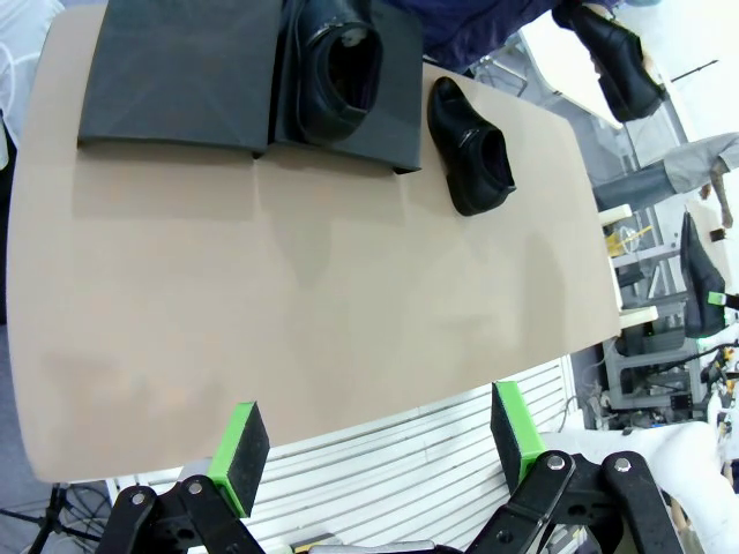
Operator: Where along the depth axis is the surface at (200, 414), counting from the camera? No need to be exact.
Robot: 41 cm.
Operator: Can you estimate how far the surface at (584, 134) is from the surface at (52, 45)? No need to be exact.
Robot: 372 cm.
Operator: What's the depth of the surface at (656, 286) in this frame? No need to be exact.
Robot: 350 cm.
